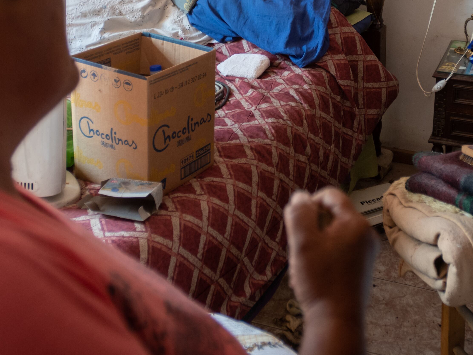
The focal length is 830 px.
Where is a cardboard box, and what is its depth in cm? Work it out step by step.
Position in the image: (144, 111)
Edge pixels: (99, 181), (187, 43)
Size in pixels = √((187 - 99)² + (181 - 43)²) = 164 px
Physical size ≈ 35.3 cm
Depth = focal length · physical size / size in pixels = 830 · 35.3 / 164 = 178.7 cm
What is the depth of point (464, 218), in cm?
160.7
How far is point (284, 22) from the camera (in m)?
2.61
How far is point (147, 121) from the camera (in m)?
1.70
